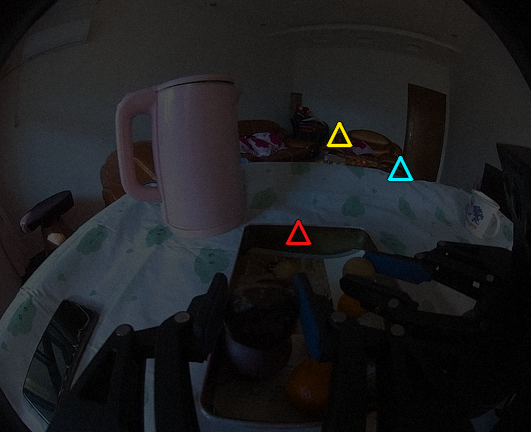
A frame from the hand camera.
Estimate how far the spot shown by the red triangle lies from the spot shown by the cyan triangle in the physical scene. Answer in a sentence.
distance from the spot shown by the cyan triangle to the spot shown by the red triangle is roughly 3.41 metres
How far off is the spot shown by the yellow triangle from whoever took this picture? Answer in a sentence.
Looking through the camera, the spot shown by the yellow triangle is about 3.54 metres away.
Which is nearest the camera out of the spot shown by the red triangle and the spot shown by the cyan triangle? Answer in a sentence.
Between the spot shown by the red triangle and the spot shown by the cyan triangle, the one that comes first in depth is the spot shown by the red triangle.
